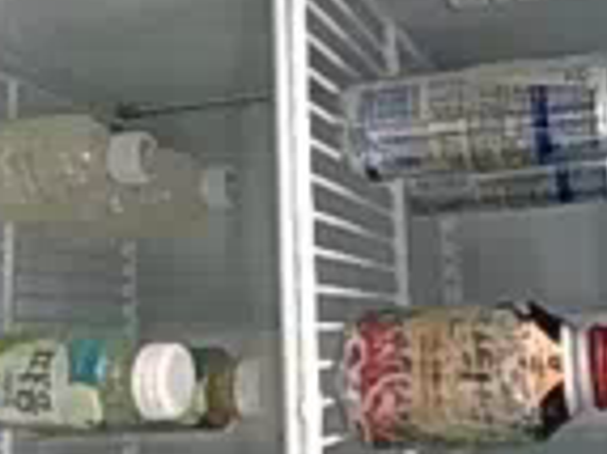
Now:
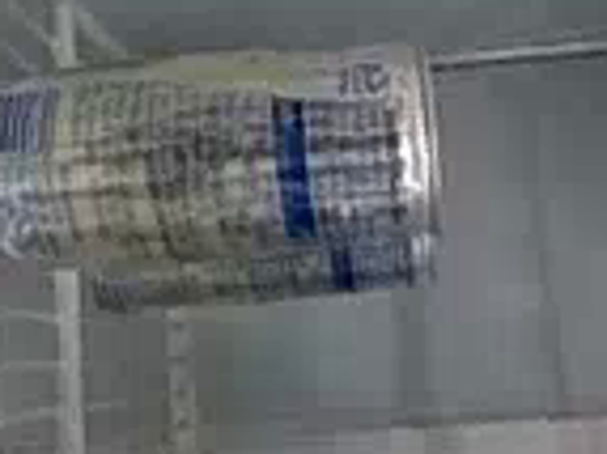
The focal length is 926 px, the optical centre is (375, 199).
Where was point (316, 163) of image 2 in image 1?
[553, 118]
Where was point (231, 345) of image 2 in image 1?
[482, 253]
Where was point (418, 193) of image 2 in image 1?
[606, 133]
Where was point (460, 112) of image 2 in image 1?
out of view
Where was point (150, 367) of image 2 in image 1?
[430, 264]
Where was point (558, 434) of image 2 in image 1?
out of view
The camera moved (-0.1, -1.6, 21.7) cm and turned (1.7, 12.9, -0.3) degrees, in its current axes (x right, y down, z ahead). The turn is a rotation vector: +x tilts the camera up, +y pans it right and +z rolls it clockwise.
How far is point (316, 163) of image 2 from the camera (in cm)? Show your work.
In image 1: (553, 118)
Lens distortion: small
Without the rotation = (553, 118) rotated by (-1.7, -12.9, 0.3) degrees = (343, 147)
Shift in x = 343 − 316 = 27 px
Pixels from centre = 343 − 375 = -32 px
Depth = (focal length × move right − pixels from centre × move ahead) ÷ shift = (926 × (-0.1) − (-32) × 21.7) ÷ 27 = (-92.6 − (-694.4)) ÷ 27 = 601.8 ÷ 27 = 22.3 cm
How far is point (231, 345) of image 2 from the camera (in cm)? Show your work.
In image 1: (482, 253)
Lens distortion: small
Without the rotation = (482, 253) rotated by (-1.7, -12.9, 0.3) degrees = (272, 281)
Shift in y = 281 − 345 = -64 px
Pixels from centre = 281 − 199 = 82 px
Depth = (focal length × move down − pixels from centre × move ahead) ÷ shift = (926 × (-1.6) − 82 × 21.7) ÷ (-64) = (-1481.6 − 1779.4) ÷ (-64) = -3261 ÷ (-64) = 51.0 cm
